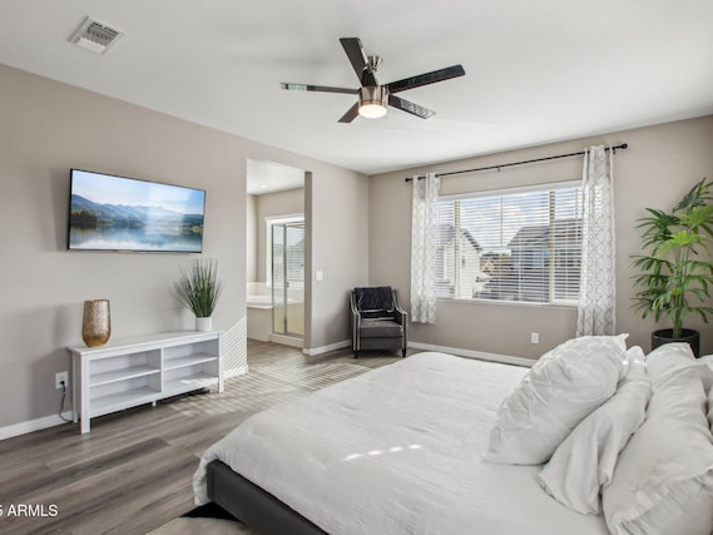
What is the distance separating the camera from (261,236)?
7.47m

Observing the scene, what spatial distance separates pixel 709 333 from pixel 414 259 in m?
3.29

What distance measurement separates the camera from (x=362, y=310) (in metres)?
5.59

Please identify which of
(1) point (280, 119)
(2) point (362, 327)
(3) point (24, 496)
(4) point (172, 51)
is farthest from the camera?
(2) point (362, 327)

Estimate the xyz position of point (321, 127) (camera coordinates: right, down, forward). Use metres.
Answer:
(-0.36, -1.45, 3.98)

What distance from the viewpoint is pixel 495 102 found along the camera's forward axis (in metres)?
3.33

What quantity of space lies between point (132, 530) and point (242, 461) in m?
0.74

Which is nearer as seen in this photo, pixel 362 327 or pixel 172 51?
pixel 172 51

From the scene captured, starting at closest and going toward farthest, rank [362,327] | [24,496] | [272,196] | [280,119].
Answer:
[24,496] < [280,119] < [362,327] < [272,196]

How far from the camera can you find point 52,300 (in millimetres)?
3058

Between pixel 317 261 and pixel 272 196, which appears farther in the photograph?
pixel 272 196

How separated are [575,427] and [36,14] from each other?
3.42 meters

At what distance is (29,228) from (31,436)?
1.53 metres

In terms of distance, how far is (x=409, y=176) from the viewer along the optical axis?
5685 millimetres

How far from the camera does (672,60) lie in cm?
263

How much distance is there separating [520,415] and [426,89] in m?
2.61

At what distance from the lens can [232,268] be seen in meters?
4.29

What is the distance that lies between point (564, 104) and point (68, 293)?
450cm

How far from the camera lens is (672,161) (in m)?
3.75

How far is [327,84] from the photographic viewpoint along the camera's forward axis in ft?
10.1

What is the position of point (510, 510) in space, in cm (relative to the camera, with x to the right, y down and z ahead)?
(45, 71, 110)

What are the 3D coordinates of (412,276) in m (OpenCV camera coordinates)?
(0.82, 0.13, 5.52)

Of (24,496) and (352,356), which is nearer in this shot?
(24,496)
